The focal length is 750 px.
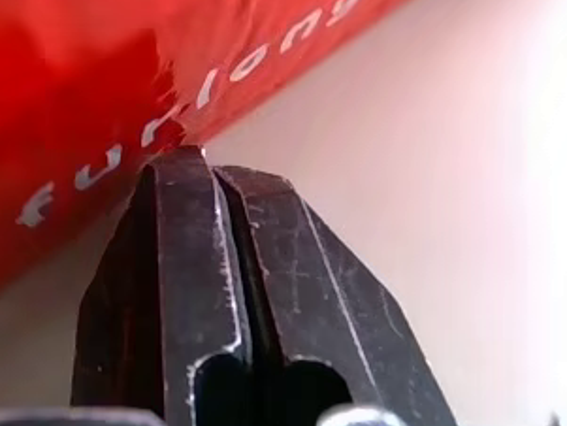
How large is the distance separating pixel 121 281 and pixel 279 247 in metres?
0.016

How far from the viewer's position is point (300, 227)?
0.076m

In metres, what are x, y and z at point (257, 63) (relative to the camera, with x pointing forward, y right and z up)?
(0.098, -0.003, 0.020)

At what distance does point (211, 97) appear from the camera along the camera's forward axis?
96 mm

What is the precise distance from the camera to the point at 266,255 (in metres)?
0.073

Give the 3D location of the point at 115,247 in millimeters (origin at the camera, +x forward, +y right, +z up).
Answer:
(74, -17, -4)

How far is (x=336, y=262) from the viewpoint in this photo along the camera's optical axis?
74 mm

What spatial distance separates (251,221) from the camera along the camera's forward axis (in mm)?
76

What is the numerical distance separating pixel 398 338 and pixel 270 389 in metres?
0.012

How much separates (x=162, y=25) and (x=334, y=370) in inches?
1.43

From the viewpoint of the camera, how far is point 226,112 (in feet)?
0.343

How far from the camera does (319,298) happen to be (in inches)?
2.75

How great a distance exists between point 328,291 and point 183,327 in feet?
0.050

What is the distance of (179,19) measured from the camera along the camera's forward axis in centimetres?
7.3

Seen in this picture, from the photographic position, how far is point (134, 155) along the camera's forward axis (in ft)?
0.301

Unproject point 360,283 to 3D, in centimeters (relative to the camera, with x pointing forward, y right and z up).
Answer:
(7.3, 0.7, -0.7)
